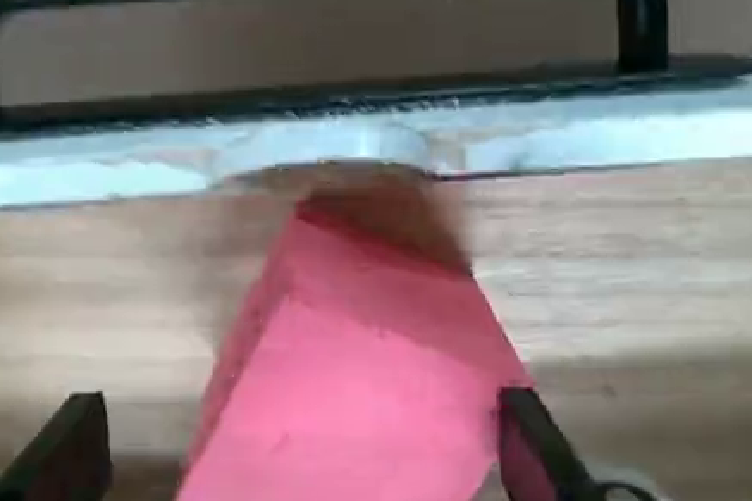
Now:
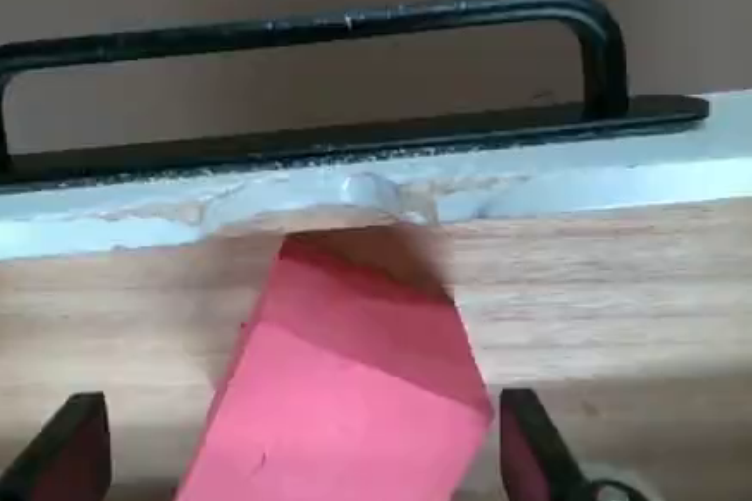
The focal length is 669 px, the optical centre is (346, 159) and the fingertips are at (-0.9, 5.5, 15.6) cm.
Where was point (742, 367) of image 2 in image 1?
out of view
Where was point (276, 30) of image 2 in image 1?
out of view
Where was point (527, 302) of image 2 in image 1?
[549, 276]
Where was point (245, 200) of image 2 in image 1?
[256, 149]
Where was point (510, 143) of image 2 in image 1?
[541, 96]
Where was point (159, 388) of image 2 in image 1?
[161, 360]
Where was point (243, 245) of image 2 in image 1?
[252, 209]
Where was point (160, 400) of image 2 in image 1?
[162, 373]
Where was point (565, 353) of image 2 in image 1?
[587, 332]
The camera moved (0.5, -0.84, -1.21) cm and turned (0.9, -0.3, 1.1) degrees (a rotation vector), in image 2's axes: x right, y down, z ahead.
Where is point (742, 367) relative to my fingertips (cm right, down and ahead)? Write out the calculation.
In image 1: out of view, so can't triangulate
Depth by eye ~ 21.7 cm
Right of the camera ~ 13.0 cm
Down from the camera ~ 6.8 cm
Offset = (right, down, depth) - fingertips = (13.0, 6.8, 21.7) - (-0.9, 5.5, 15.6) = (13.9, 1.3, 6.1) cm
Between the fingers? no
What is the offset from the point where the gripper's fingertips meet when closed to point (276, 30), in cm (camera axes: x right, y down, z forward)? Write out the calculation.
In image 1: out of view, so can't triangulate
Depth by eye ~ 15.8 cm
Right of the camera = (x - centre x) * depth / focal length = (276 - 346) * 15.8 / 669 = -1.7 cm
Down from the camera = (y - centre y) * depth / focal length = (30 - 159) * 15.8 / 669 = -3.0 cm
Offset = (right, down, depth) - fingertips = (-1.7, -3.0, 15.8) - (-0.9, 5.5, 15.6) = (-0.8, -8.5, 0.2) cm
Between the fingers? no
